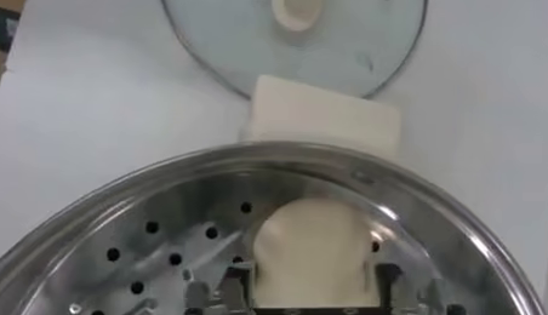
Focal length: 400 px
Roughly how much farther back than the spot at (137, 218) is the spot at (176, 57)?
6.6 inches
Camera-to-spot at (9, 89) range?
14.3 inches
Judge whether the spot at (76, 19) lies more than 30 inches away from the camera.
nope
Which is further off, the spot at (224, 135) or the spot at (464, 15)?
the spot at (464, 15)
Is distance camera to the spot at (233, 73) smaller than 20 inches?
yep
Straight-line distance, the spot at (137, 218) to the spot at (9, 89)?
9.0 inches
